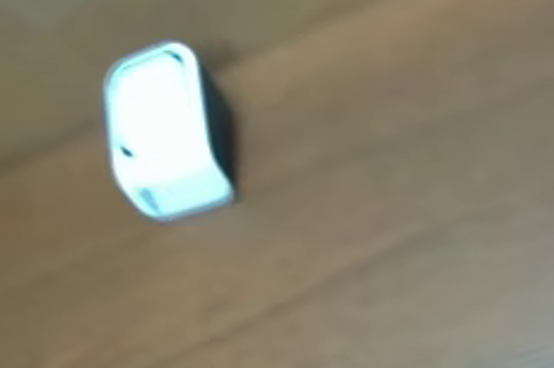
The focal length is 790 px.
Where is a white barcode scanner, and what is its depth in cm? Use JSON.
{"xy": [164, 107], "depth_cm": 65.5}
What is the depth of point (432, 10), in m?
0.66
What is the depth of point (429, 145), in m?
0.59
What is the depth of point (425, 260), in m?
0.54
